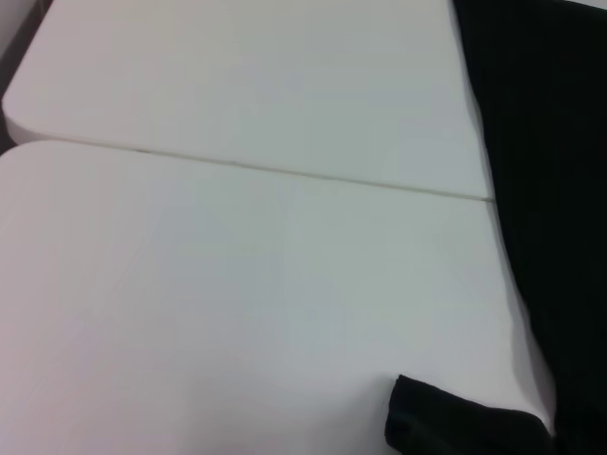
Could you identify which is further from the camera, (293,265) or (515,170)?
(515,170)

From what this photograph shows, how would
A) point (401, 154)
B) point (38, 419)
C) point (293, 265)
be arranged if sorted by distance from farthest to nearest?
point (401, 154) > point (293, 265) > point (38, 419)

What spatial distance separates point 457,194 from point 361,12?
0.192 meters

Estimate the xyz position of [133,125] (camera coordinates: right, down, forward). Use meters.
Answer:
(-0.095, -0.056, 0.338)

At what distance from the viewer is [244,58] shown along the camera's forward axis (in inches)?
15.84

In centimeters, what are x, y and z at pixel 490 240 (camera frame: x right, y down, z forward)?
(10.5, 0.7, 34.3)

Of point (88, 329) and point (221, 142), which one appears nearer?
point (88, 329)

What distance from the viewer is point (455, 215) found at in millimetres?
350

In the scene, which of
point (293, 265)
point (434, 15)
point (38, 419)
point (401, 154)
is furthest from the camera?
point (434, 15)

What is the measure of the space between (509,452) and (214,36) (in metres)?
0.310

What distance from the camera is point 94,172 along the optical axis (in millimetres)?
317

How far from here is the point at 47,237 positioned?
28.6 cm

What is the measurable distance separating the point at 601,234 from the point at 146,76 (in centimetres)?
28.5

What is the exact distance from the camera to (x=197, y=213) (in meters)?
0.313

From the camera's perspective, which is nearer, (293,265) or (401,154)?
(293,265)

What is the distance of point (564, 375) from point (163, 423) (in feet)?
0.601

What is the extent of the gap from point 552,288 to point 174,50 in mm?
268

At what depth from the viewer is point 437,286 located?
1.030 feet

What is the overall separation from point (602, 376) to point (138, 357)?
0.213 meters

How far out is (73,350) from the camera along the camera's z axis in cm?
25.2

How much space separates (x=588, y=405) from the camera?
0.909 ft

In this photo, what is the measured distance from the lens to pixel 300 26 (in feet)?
1.455

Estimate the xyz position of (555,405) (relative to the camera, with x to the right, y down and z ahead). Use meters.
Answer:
(0.115, 0.081, 0.279)
